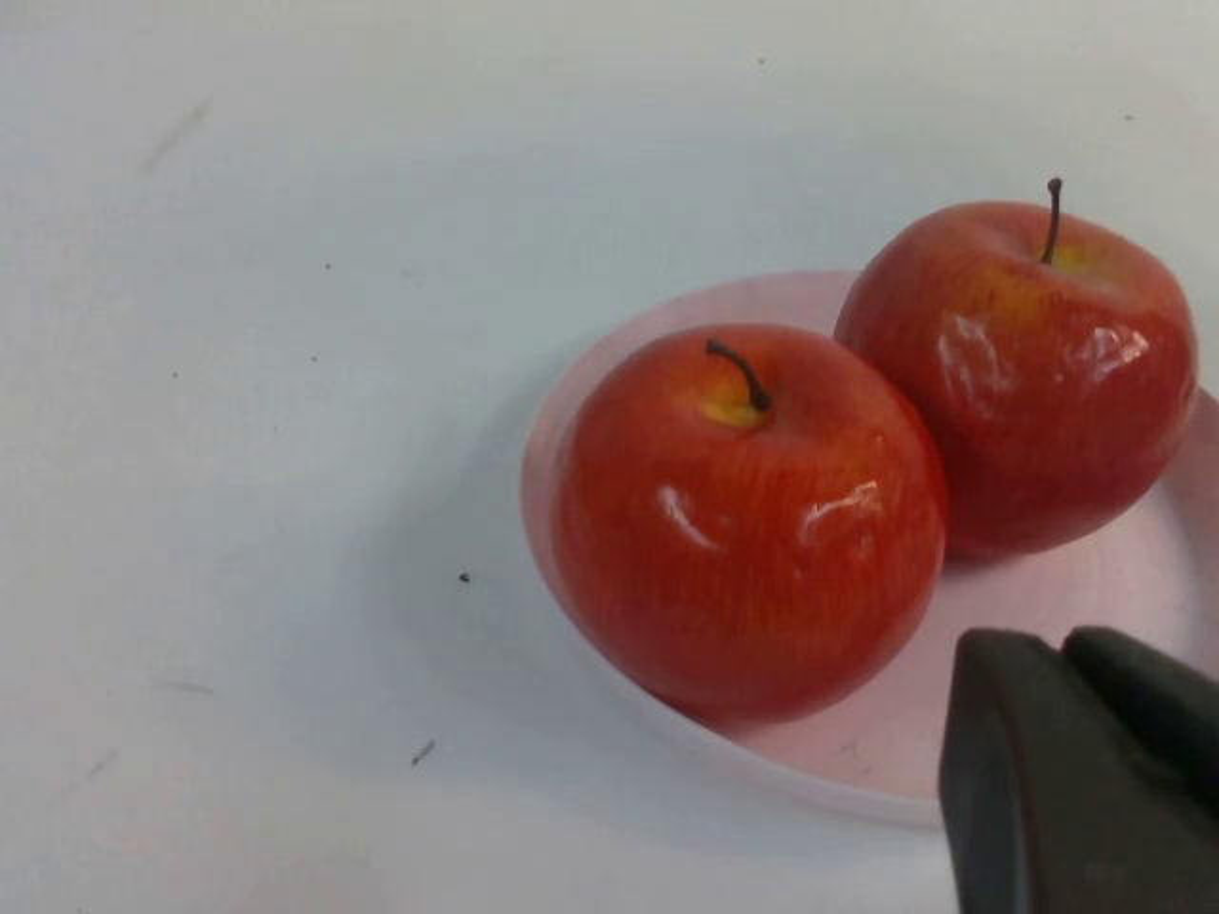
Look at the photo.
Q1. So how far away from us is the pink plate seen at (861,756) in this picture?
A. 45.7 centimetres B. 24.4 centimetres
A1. B. 24.4 centimetres

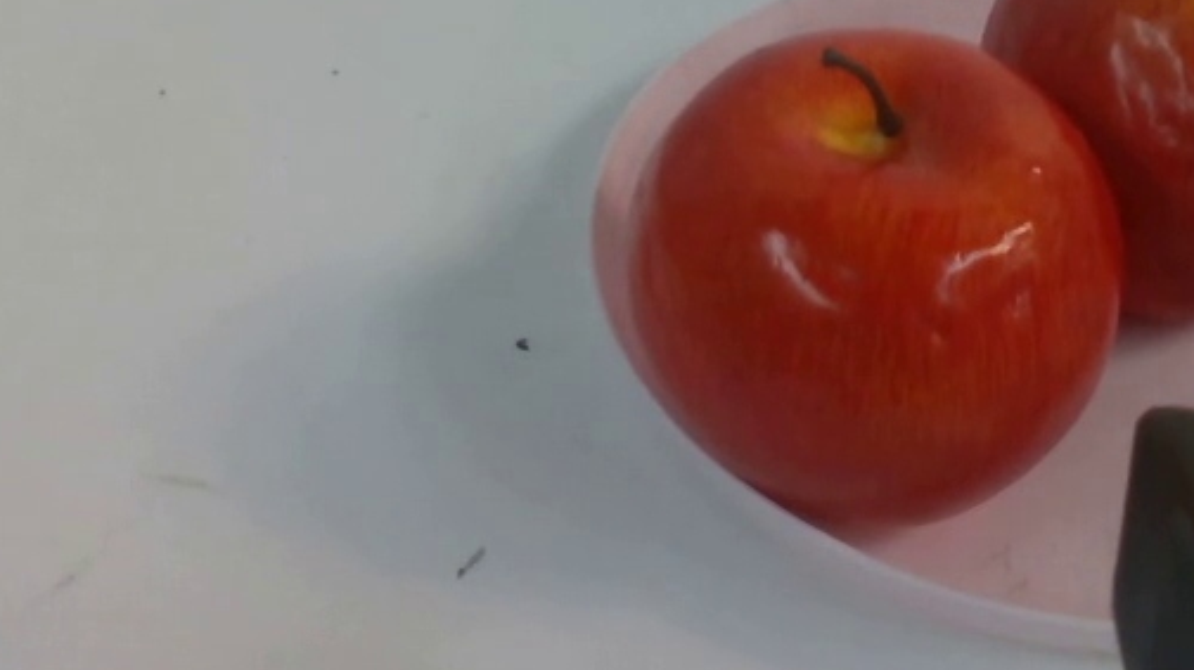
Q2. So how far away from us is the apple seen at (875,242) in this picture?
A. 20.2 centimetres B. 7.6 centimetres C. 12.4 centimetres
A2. A. 20.2 centimetres

